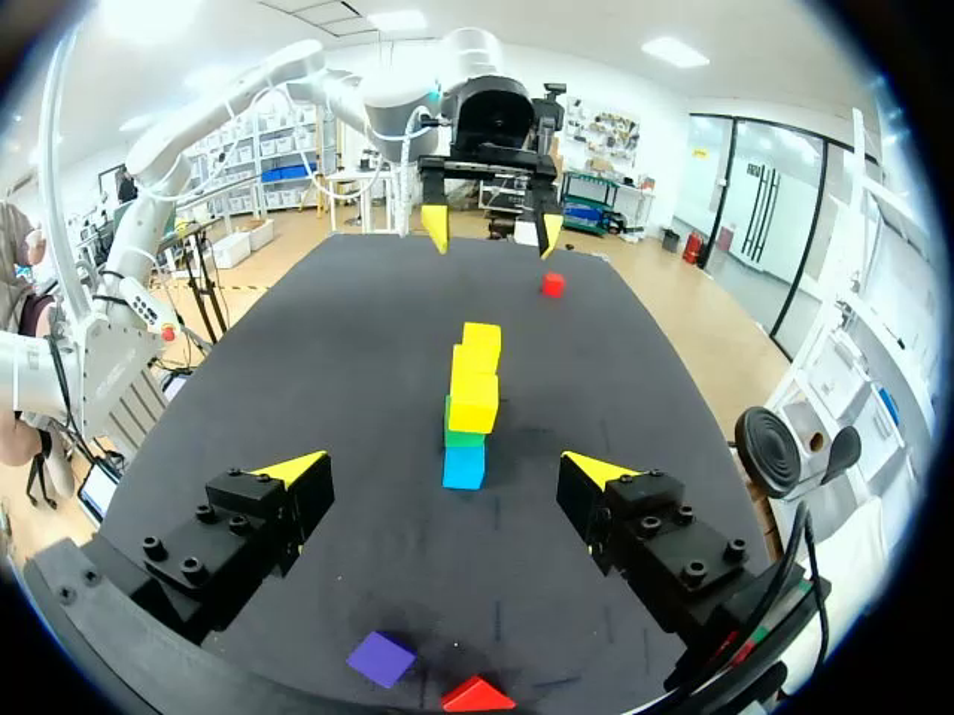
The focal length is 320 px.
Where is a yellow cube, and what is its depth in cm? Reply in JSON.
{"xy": [474, 391], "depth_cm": 20.6}
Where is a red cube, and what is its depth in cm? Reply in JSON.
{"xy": [555, 282], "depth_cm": 49.3}
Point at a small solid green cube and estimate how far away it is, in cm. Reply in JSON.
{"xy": [452, 438], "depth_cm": 23.3}
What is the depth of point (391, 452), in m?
0.262
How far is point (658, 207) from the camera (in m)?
3.757
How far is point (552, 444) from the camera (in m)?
0.278
